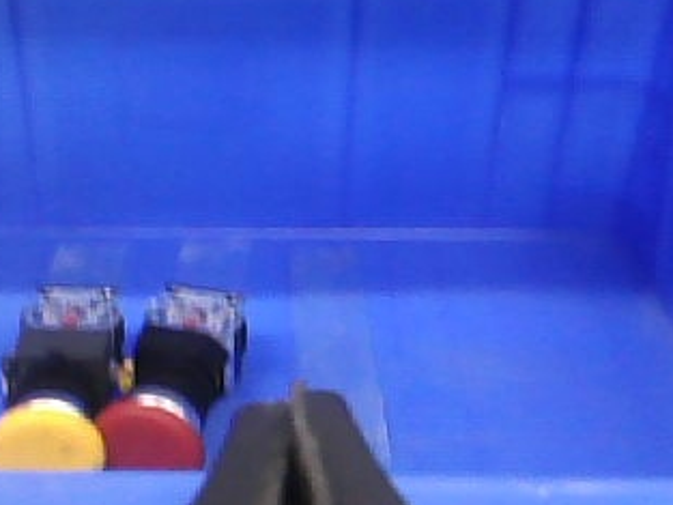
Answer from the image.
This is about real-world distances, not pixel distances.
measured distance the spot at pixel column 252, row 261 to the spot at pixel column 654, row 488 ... 32.5 centimeters
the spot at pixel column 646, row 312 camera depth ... 45.3 centimeters
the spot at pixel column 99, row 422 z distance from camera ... 36.0 centimeters
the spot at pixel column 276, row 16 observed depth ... 42.4 centimeters
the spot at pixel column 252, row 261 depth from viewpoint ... 46.8 centimeters
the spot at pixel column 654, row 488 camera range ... 15.4 centimeters
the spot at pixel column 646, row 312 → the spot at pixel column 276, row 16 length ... 19.6 centimeters
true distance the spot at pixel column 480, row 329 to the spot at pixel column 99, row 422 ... 16.2 centimeters
